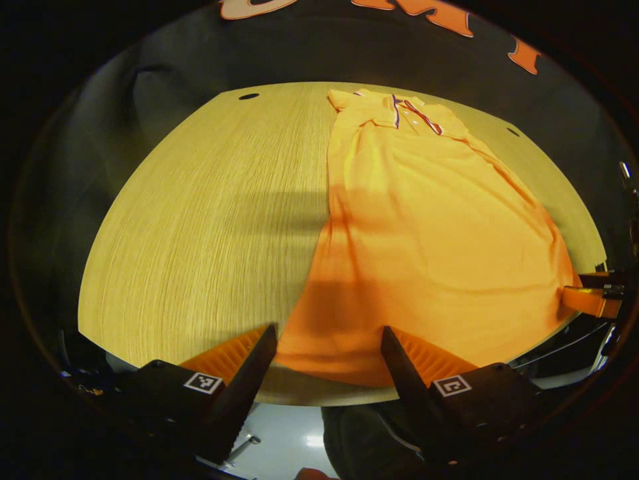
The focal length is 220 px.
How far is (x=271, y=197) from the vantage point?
21.7cm

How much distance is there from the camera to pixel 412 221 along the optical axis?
0.645 feet

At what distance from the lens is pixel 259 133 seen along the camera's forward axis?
11.54 inches

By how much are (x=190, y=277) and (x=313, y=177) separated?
0.176 m

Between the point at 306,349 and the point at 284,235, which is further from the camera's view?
the point at 284,235

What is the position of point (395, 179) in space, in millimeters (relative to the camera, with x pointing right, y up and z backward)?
(87, 81, -227)

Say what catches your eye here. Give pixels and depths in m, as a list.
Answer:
- wooden table (203, 233): 0.195 m
- collar (424, 117): 0.321 m

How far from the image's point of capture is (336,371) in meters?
0.128

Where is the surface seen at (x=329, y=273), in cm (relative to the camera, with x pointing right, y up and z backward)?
(0.8, -3.1, -17.1)

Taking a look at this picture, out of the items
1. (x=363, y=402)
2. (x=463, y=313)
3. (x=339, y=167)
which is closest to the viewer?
(x=363, y=402)

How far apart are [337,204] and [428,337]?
16.2 cm

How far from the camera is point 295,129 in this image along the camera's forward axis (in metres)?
0.294

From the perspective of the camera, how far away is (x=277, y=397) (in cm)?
11.7

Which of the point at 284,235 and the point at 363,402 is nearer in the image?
the point at 363,402

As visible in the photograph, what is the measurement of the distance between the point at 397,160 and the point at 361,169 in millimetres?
57

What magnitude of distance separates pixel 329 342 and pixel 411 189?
0.646 feet

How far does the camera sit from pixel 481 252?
17.5cm

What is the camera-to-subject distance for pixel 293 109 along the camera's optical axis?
0.344m
